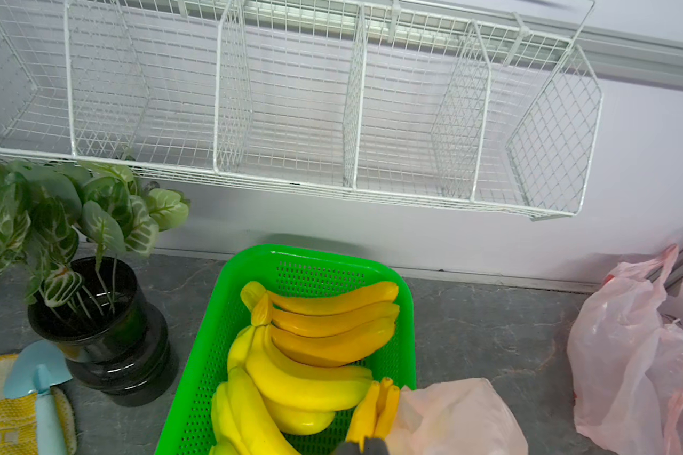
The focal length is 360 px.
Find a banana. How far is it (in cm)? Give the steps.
Location: (302, 386)
Edge pixels: (248, 352), (358, 402)
Span in pixels = sqrt((358 - 248)**2 + (402 - 352)**2) = 121 px
Physical span ~ 14.2 cm
Distance from the camera = focal length * physical span / span in pixels = 360 * 14.2 / 121 = 42.2 cm
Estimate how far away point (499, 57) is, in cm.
39.5
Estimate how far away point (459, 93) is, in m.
0.432
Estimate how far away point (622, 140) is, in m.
0.491
